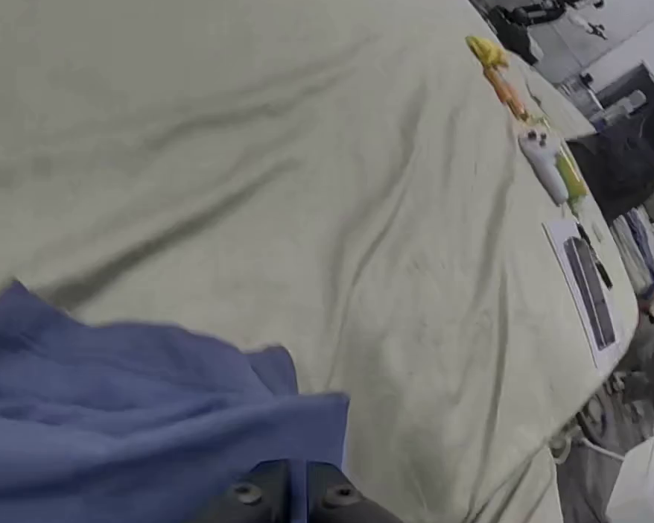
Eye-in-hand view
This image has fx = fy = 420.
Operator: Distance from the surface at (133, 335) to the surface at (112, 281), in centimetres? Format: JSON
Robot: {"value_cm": 3.3}
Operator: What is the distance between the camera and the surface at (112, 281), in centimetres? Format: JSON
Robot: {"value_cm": 17.5}
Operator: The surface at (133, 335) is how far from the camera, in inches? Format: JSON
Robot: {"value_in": 6.2}
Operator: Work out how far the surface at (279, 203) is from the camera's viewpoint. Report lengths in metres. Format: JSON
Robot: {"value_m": 0.254}
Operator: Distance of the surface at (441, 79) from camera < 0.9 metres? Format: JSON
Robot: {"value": true}
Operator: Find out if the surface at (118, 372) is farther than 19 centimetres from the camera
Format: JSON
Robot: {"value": false}
